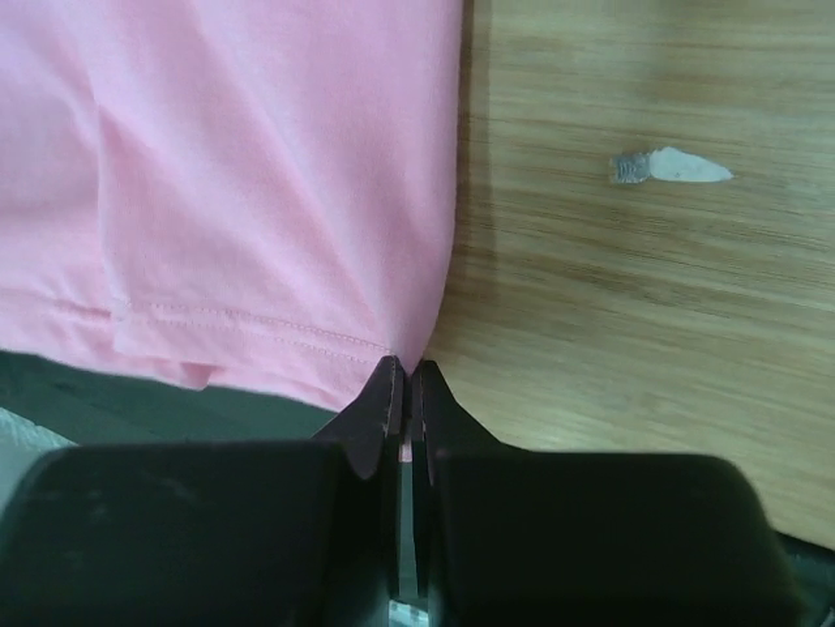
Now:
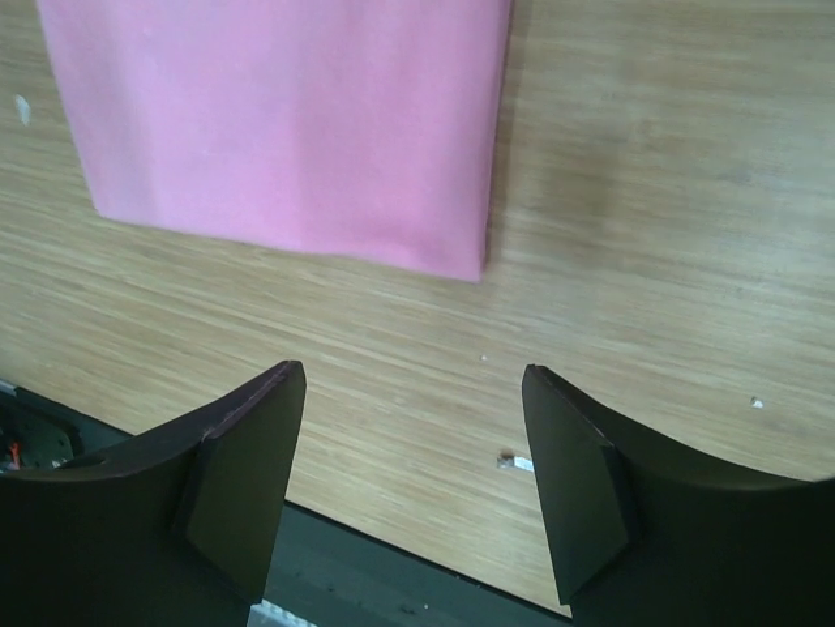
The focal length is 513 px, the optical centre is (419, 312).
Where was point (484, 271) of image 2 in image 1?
out of view
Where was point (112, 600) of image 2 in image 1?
on the gripper
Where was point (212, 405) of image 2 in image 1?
on the gripper
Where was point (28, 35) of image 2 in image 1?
out of view
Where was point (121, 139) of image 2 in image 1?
out of view
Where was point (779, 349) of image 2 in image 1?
out of view
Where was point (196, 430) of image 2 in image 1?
on the gripper
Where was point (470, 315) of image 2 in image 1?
out of view
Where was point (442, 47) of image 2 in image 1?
out of view
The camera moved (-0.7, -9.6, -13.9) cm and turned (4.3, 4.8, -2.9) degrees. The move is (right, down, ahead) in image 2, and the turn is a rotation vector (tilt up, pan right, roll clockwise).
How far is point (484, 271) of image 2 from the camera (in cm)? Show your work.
In image 1: out of view, so can't triangulate
Estimated depth ≈ 22.4 cm
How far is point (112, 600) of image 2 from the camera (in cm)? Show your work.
In image 1: it moves with the camera, so can't triangulate
Estimated depth ≈ 6.4 cm
